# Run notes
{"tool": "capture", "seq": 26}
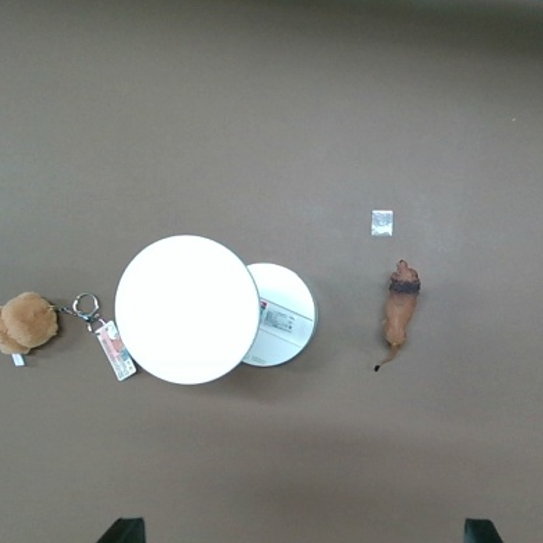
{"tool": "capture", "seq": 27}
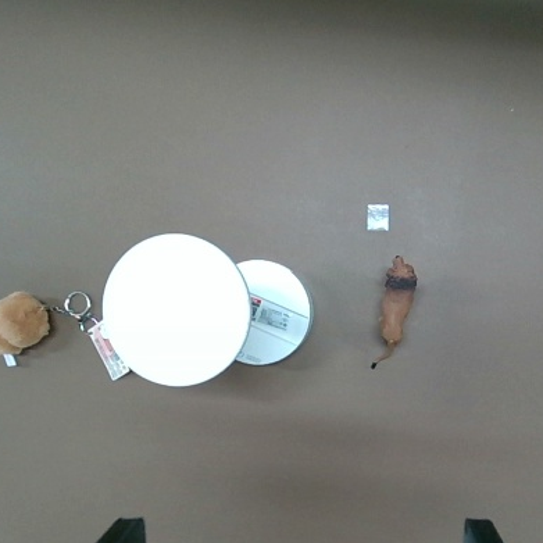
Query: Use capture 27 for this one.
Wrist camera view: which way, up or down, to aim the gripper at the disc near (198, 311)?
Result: To line up on the disc near (198, 311), the camera view shows the gripper should go up.
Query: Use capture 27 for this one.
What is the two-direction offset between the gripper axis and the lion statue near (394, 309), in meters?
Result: To point right at the lion statue near (394, 309), I need to shift 0.068 m right and 0.046 m up.
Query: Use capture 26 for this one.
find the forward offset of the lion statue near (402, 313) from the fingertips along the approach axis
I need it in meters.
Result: In the gripper's forward direction, the gap from the tips to the lion statue near (402, 313) measures 0.432 m.
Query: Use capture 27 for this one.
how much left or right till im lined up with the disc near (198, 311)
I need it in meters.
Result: The horizontal offset in the image from the tool tip to the disc near (198, 311) is 0.099 m left.
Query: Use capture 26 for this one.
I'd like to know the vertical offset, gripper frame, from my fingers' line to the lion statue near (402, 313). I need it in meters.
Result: The gripper's vertical error to the lion statue near (402, 313), expressed in its own frame, is 0.041 m up.
